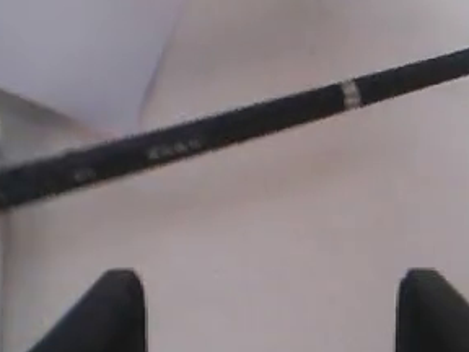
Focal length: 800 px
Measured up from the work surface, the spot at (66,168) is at 2.3 cm.
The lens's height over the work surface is 24.3 cm.
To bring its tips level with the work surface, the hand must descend 12.8 cm.
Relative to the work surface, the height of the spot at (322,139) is 0.0 cm.
